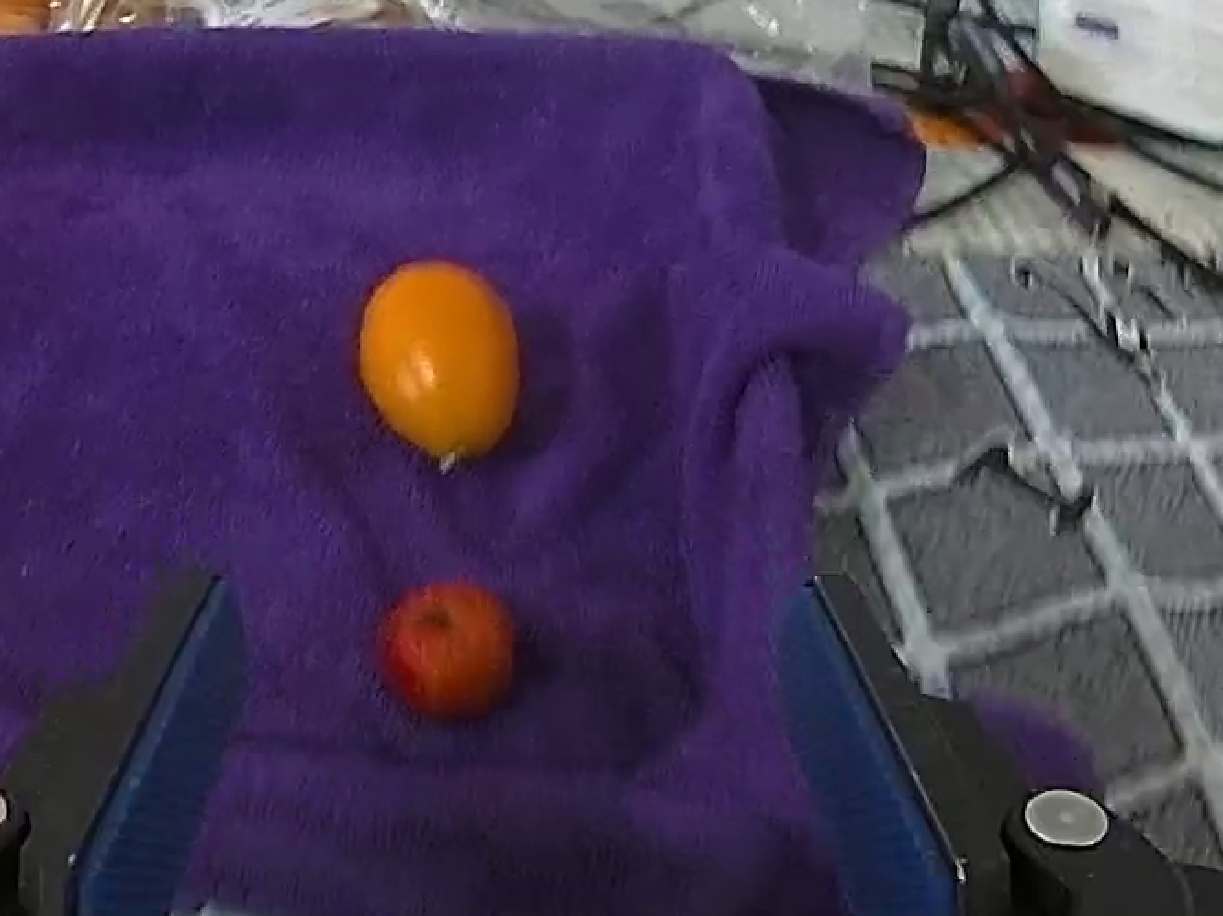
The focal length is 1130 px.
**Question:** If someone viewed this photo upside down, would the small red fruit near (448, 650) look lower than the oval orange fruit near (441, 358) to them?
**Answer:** no

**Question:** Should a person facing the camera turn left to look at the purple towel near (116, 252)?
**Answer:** no

